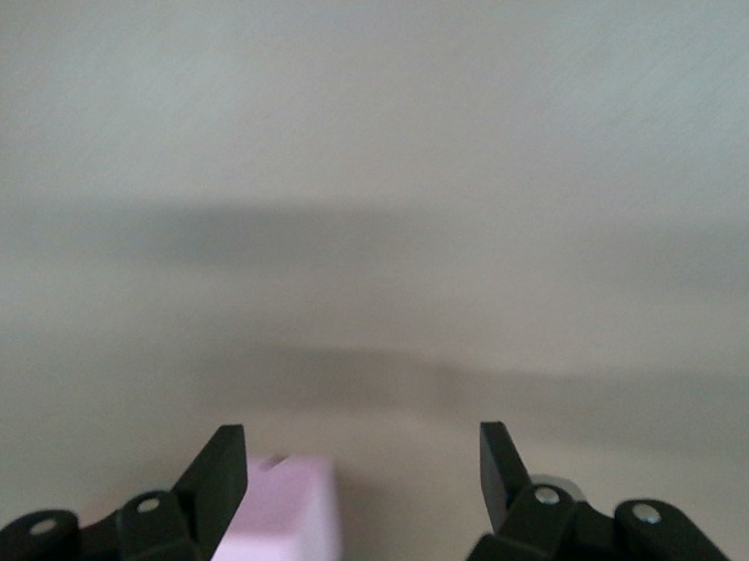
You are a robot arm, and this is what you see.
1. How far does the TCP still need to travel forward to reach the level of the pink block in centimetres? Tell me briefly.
I'd say 5.1 cm.
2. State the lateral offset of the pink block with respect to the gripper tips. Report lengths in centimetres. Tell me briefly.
For the pink block: 3.8 cm to the left.
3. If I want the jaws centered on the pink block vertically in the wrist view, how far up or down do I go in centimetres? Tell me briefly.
6.5 cm down.
